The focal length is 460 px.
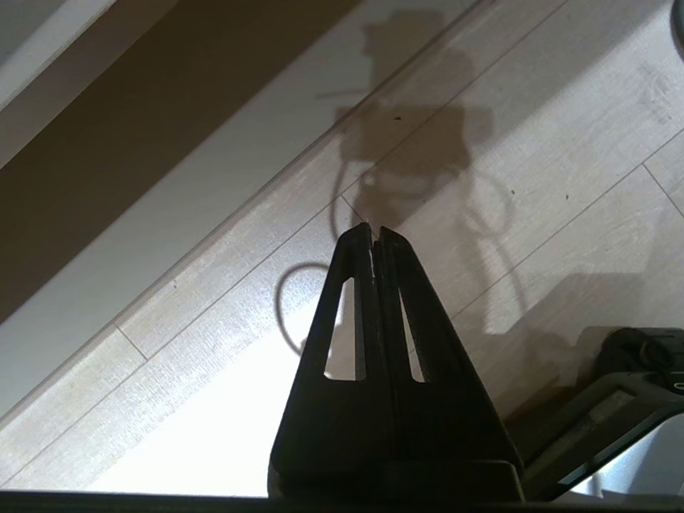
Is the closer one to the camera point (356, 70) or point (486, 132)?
point (356, 70)

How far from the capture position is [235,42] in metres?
0.44

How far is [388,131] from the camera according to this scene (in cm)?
53.1

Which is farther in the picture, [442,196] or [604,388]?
[442,196]

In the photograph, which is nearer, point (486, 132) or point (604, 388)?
point (604, 388)

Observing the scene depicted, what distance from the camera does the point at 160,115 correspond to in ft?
1.48

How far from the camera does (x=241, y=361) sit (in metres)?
0.55

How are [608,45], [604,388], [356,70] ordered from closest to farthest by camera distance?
[604,388] < [356,70] < [608,45]

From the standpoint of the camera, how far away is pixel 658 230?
0.54 m

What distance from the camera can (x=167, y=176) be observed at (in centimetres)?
45.8

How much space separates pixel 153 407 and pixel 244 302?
6.84 inches

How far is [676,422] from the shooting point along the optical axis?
1.006 ft

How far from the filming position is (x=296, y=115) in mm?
452

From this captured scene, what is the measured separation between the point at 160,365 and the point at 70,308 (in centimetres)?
12.8

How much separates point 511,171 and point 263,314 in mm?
333

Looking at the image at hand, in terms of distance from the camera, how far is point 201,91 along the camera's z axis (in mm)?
449

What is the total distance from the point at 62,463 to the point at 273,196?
16.83 inches

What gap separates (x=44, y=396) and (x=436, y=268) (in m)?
0.50

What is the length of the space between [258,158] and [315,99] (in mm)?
79

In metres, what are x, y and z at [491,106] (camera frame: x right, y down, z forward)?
(0.169, -0.170, 0.528)

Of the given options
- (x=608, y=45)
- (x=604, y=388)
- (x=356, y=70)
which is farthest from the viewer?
(x=608, y=45)

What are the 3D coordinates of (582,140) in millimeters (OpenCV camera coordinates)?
(274, -133, 532)

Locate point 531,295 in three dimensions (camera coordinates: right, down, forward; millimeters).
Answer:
(224, 46, 549)
